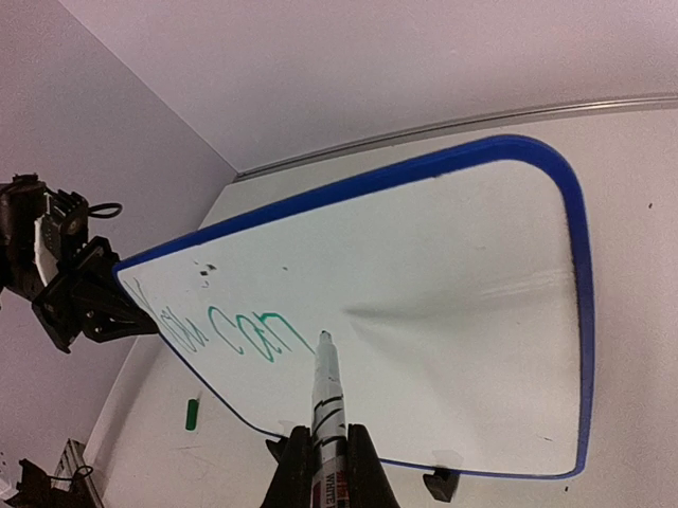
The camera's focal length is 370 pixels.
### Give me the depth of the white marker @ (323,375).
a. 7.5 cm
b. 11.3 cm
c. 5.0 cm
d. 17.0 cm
b

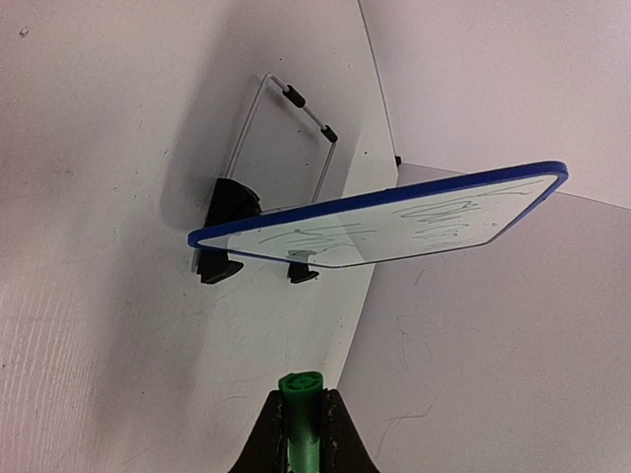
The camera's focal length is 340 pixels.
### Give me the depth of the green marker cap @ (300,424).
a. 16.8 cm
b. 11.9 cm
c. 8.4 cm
c

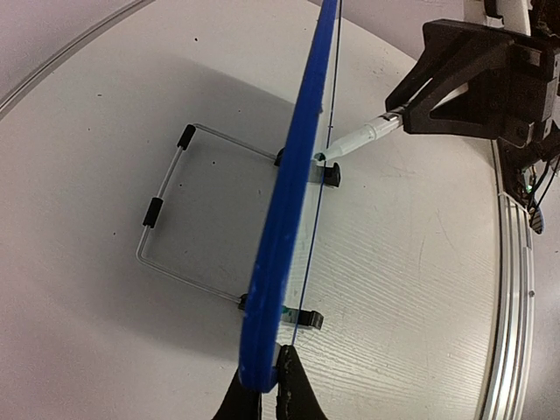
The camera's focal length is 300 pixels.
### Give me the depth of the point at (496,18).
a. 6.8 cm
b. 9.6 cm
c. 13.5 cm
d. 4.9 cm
c

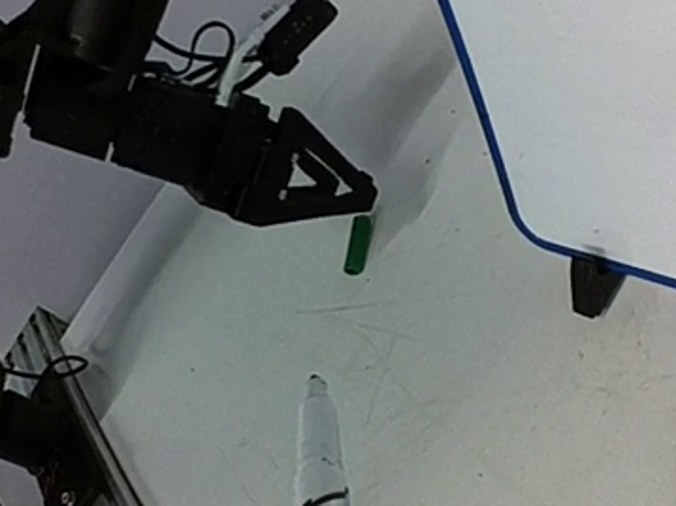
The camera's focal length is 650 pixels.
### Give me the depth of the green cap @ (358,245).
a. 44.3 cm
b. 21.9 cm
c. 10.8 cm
a

